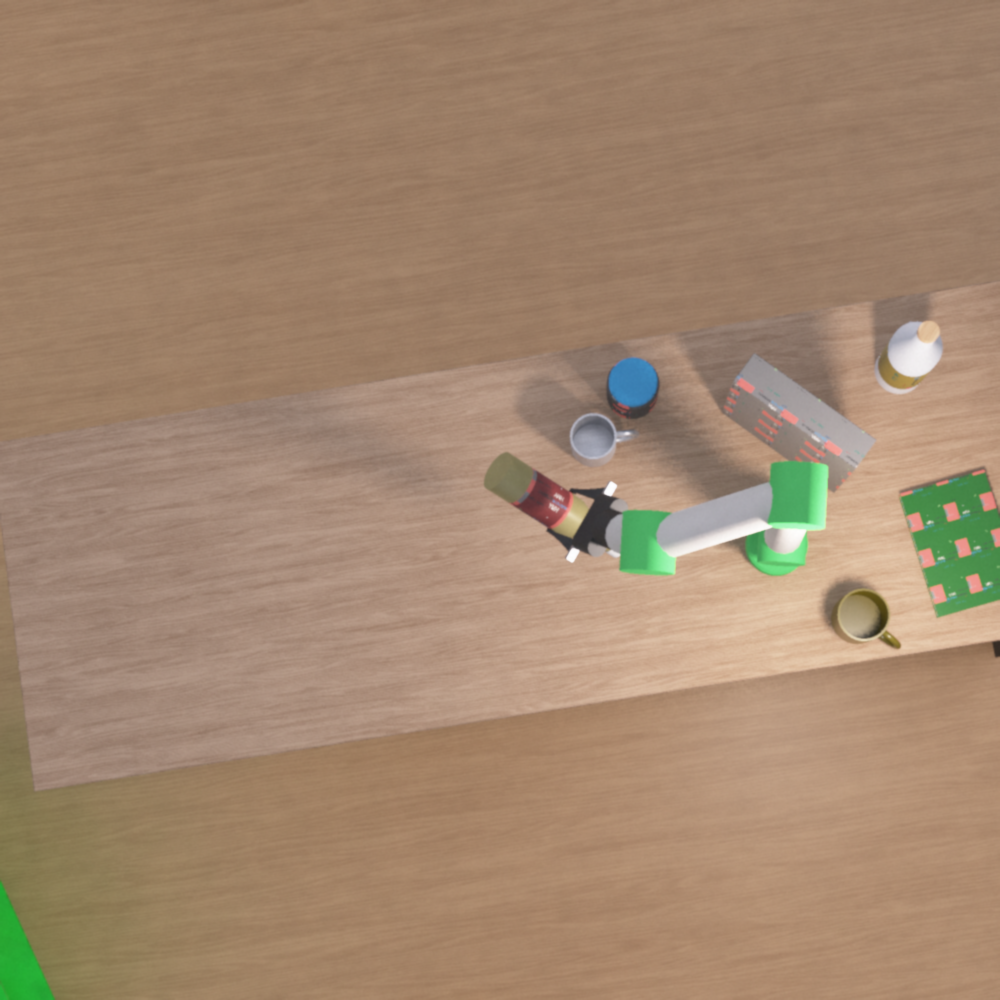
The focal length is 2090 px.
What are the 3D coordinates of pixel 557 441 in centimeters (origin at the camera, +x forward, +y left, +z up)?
(328.8, -9.1, 9.2)

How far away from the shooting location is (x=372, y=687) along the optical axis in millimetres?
3254

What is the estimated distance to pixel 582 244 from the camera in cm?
422.0

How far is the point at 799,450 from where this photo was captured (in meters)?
3.136

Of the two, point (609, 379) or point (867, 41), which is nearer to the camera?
point (609, 379)

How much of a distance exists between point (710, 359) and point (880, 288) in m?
1.008

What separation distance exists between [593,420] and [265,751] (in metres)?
0.725

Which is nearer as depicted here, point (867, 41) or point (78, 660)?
point (78, 660)

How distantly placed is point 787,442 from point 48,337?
1763 millimetres

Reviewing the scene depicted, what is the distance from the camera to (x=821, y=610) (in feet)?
10.616

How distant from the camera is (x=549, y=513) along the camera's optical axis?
2938mm

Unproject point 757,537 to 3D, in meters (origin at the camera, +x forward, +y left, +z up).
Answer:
(3.219, -0.397, -0.058)

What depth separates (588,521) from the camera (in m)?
2.860

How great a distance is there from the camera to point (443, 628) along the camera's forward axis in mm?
3260

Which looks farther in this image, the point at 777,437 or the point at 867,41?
the point at 867,41

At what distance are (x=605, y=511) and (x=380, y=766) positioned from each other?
143.6cm

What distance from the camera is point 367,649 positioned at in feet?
10.700
